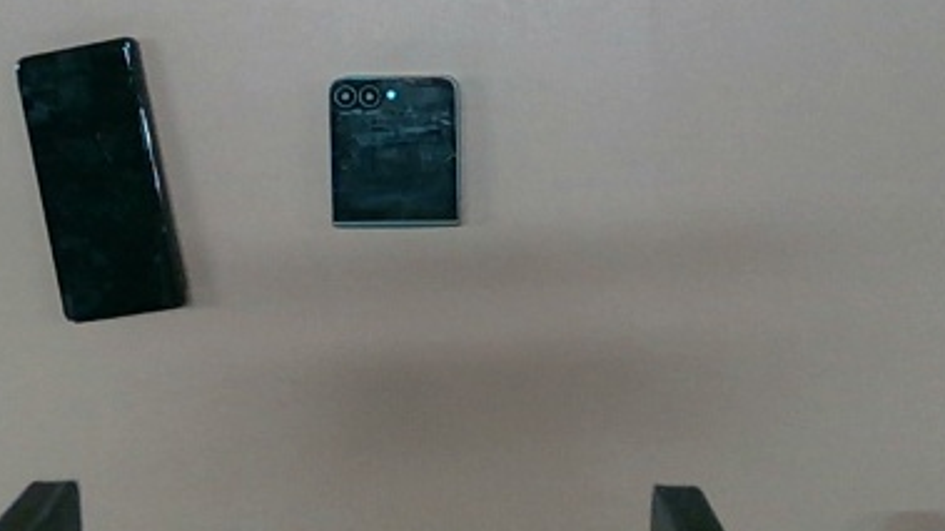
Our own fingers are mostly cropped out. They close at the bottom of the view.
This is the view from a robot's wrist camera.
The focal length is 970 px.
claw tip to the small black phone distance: 38.3 cm
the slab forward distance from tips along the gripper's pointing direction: 39.2 cm
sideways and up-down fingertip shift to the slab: 17.8 cm to the left; 0.8 cm up
